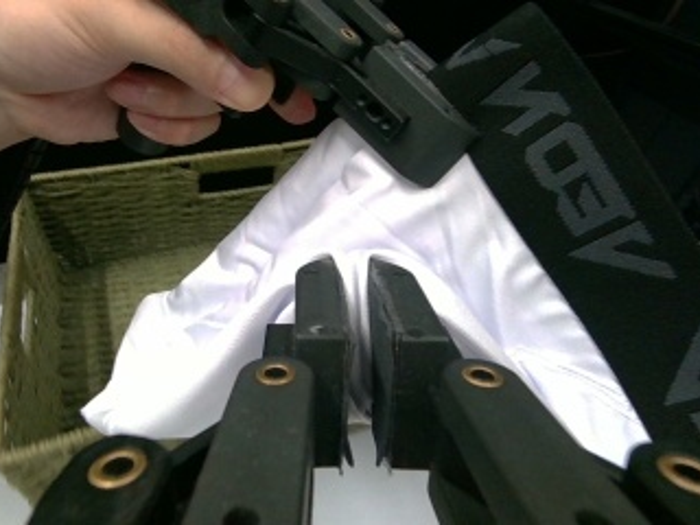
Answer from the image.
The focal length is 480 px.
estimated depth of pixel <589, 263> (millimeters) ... 141
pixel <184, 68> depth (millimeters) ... 145
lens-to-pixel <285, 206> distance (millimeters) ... 176
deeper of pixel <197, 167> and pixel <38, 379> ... pixel <197, 167>
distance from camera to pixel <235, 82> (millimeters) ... 144
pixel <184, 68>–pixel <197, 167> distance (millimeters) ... 304
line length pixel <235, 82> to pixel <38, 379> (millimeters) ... 280
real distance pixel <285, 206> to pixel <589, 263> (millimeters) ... 100
